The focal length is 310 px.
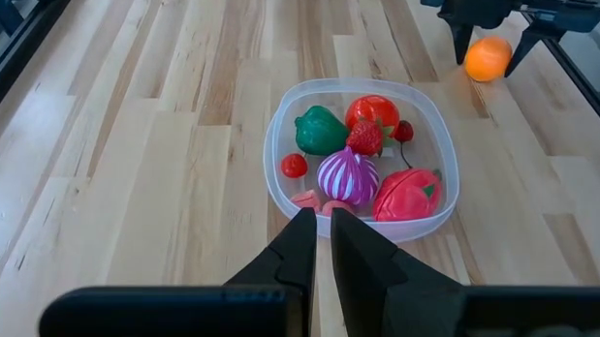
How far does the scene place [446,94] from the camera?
40.3 cm

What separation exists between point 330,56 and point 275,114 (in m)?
0.140

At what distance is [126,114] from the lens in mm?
372

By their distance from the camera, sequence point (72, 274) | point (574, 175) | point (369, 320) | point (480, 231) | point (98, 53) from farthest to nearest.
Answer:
1. point (98, 53)
2. point (574, 175)
3. point (480, 231)
4. point (72, 274)
5. point (369, 320)

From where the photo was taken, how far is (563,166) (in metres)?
0.350

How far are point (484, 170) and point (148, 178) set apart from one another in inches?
14.11

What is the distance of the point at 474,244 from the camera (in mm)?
295

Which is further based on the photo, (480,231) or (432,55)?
(432,55)

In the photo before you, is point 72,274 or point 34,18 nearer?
point 72,274

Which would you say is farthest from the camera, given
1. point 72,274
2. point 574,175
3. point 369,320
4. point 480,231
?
point 574,175

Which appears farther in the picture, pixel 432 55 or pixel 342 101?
pixel 432 55

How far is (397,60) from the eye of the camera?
1.442 ft

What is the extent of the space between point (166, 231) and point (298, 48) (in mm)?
303

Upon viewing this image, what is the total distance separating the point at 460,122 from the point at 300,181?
0.700 ft

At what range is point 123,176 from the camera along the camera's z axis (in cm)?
32.4

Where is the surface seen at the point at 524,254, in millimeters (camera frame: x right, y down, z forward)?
(212, 81, 293)

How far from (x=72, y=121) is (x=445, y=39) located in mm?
520

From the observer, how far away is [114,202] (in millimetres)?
308

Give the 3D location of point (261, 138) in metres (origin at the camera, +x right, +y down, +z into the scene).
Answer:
(-0.044, -0.033, 0.355)

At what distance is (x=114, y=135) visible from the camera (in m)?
0.354

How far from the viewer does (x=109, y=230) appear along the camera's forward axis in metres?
0.292

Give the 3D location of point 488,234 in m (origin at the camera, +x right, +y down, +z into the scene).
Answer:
(0.182, 0.064, 0.302)

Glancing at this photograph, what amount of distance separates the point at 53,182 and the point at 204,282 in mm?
196
